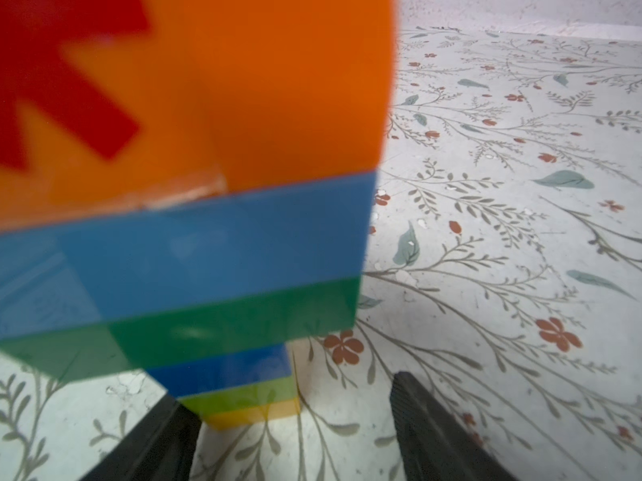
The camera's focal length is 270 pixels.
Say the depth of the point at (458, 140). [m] Somewhere near 0.226 metres.
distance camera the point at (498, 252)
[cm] Roughly 15.2 centimetres from the viewpoint.
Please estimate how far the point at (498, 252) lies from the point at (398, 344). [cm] The distance is about 7.7 centimetres.
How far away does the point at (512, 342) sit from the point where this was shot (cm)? It's 12.1 centimetres away.
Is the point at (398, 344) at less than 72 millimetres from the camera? No.
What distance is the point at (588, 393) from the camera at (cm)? 10.9 centimetres, roughly.
